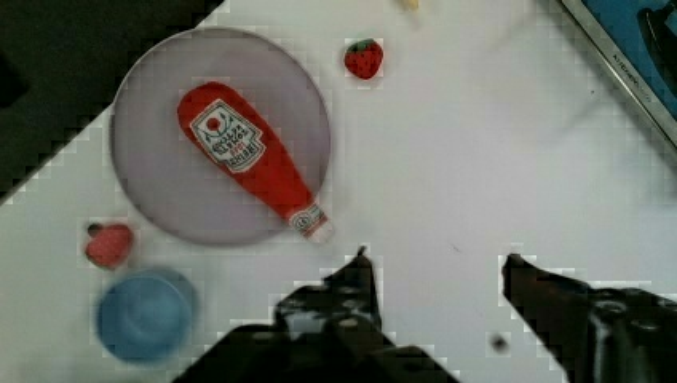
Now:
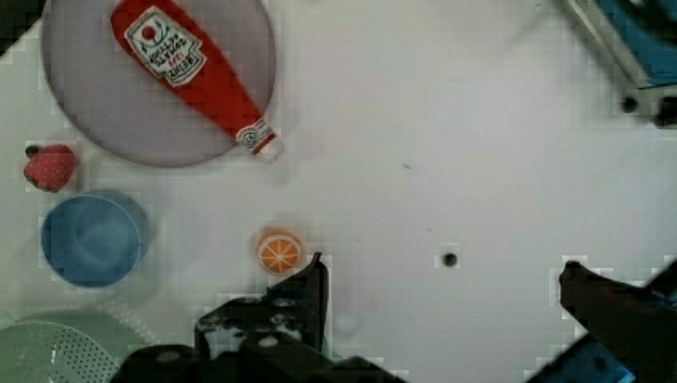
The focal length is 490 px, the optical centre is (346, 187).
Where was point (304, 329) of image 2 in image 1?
on the gripper
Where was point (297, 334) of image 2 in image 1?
on the gripper
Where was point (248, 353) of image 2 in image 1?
on the gripper
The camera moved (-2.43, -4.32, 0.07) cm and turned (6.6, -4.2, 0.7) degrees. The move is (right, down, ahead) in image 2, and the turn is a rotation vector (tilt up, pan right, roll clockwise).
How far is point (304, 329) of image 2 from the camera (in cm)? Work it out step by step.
Same point in image 1: it moves with the camera, so can't triangulate
Depth by eye ≈ 11.2 cm
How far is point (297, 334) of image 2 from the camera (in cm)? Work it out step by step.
Same point in image 1: it moves with the camera, so can't triangulate
Depth by eye ≈ 10.9 cm
